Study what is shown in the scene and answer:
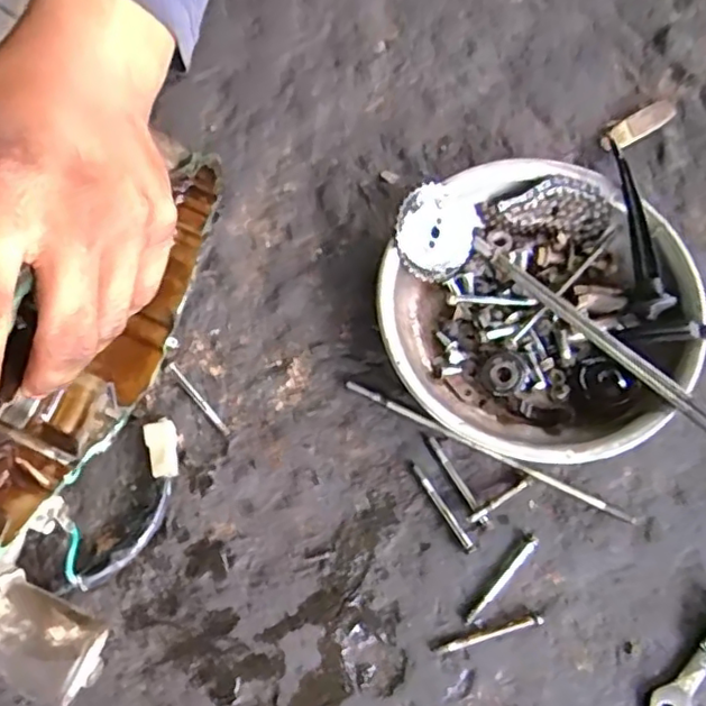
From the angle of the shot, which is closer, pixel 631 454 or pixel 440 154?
pixel 631 454

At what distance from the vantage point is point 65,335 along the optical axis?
23.6 cm

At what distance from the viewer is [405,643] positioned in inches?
15.76

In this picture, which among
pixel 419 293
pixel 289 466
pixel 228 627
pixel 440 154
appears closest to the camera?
pixel 228 627

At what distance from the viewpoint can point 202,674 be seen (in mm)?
380

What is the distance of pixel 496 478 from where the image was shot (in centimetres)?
44.9

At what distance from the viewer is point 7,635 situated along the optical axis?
31.4cm

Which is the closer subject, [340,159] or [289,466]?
[289,466]

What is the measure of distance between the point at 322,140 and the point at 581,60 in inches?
9.14

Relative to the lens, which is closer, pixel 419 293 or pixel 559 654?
pixel 559 654

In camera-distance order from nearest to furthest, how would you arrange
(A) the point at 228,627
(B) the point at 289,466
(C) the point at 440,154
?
(A) the point at 228,627, (B) the point at 289,466, (C) the point at 440,154

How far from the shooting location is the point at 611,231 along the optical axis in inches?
19.34

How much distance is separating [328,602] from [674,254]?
1.067ft

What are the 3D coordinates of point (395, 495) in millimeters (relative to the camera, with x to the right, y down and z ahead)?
(27, 95, 436)

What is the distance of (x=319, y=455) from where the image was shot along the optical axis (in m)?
0.442

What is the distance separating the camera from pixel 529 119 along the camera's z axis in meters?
0.554

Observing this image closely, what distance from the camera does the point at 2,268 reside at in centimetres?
21.7

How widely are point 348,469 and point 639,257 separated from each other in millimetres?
245

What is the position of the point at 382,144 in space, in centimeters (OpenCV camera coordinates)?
(2.0, -15.6, 53.3)

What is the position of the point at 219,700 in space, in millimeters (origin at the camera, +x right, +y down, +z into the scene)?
(-79, 206, 374)

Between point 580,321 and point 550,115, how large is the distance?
7.66 inches

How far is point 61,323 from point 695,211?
19.14 inches

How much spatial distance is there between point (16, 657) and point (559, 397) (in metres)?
0.363
